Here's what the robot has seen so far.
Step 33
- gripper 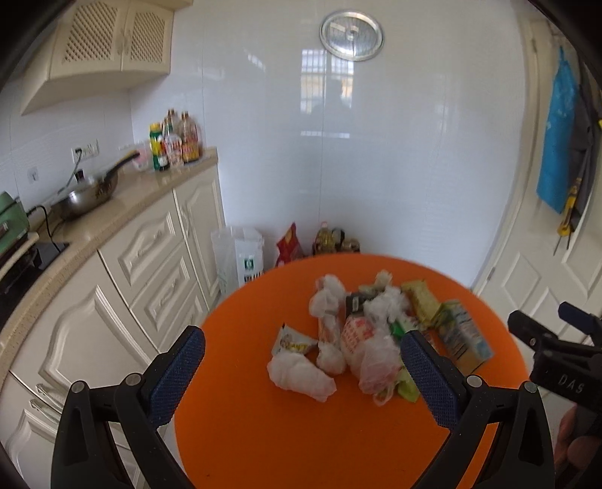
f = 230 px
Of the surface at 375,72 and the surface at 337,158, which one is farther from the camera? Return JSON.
{"answer": "surface at 337,158"}
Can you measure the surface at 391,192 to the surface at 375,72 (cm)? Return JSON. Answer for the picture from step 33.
{"answer_cm": 60.2}
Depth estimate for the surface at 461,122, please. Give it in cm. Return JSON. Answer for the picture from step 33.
{"answer_cm": 74.4}
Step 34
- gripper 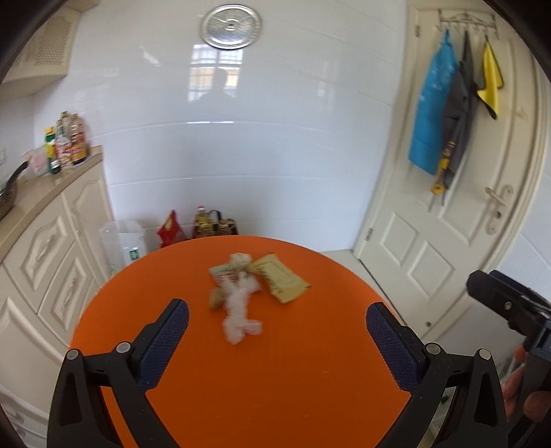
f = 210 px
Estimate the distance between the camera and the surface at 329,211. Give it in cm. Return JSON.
{"answer_cm": 127.8}
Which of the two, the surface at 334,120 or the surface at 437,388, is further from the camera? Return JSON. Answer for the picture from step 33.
{"answer": "surface at 334,120"}
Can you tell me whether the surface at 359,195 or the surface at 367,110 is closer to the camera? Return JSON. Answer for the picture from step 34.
{"answer": "surface at 367,110"}
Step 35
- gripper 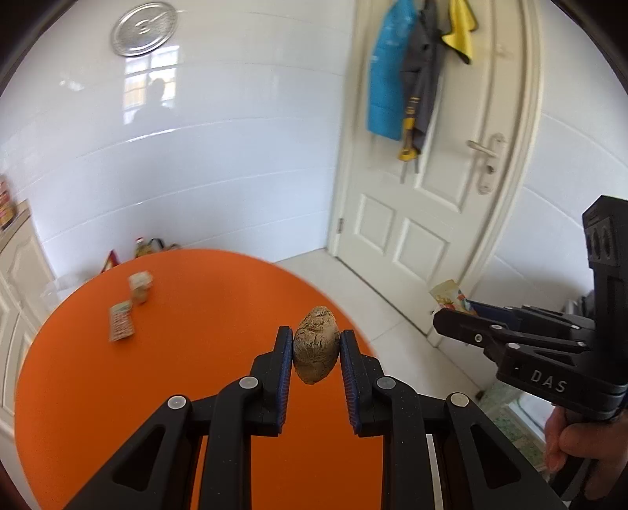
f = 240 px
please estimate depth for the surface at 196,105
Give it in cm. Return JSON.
{"answer_cm": 70.9}
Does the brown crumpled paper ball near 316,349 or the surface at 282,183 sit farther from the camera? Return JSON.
{"answer": "surface at 282,183"}
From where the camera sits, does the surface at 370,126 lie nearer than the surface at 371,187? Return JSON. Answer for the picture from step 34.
{"answer": true}
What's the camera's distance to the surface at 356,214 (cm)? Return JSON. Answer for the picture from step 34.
{"answer_cm": 129.5}
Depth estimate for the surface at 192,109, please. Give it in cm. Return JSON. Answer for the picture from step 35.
{"answer_cm": 71.2}
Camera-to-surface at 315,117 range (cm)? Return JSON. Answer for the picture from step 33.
{"answer_cm": 99.8}
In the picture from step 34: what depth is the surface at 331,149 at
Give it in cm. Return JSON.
{"answer_cm": 106.3}
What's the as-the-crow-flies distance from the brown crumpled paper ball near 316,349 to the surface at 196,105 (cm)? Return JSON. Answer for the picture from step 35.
{"answer_cm": 99.8}
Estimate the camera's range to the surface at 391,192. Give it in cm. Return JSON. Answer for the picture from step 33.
{"answer_cm": 108.0}
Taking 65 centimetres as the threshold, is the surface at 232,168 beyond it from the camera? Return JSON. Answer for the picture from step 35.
{"answer": true}
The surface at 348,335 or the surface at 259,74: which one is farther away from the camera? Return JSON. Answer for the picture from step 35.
{"answer": "surface at 259,74"}
